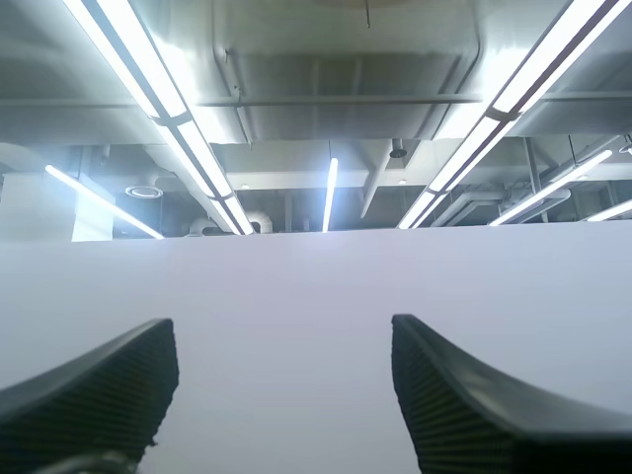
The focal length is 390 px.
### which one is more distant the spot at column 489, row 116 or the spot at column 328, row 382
spot at column 489, row 116

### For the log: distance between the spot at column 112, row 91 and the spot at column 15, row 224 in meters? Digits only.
1.38

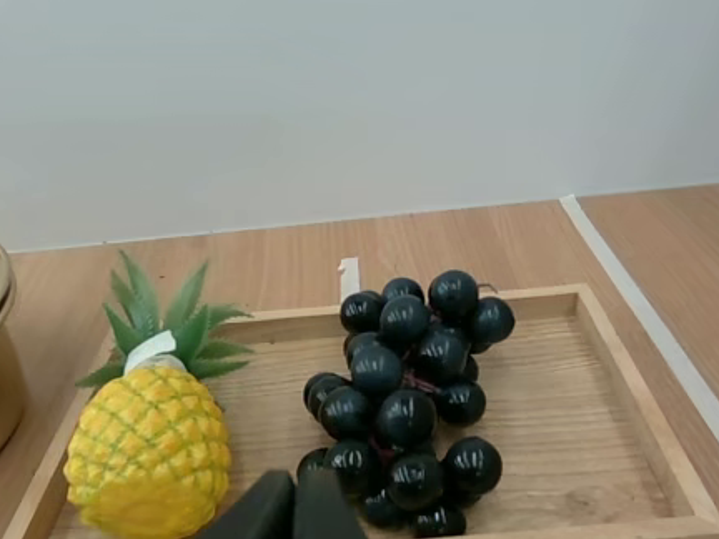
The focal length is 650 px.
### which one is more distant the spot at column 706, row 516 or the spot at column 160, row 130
spot at column 160, row 130

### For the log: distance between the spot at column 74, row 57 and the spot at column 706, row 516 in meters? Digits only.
0.43

